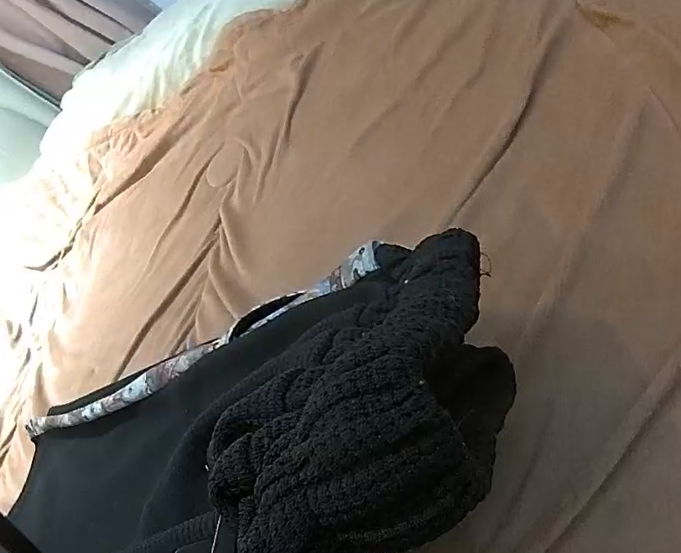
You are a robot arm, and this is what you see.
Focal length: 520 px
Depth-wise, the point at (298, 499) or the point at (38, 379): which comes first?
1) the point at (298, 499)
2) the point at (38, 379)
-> 1
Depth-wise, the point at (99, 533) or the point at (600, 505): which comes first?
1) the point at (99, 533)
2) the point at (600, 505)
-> 2
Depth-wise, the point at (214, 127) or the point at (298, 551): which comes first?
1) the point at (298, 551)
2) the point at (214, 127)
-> 1
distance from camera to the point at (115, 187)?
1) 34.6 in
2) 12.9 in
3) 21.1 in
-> 1
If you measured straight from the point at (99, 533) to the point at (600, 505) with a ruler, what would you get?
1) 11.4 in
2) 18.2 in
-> 1
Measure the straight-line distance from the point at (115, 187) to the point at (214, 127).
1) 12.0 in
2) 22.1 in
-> 1
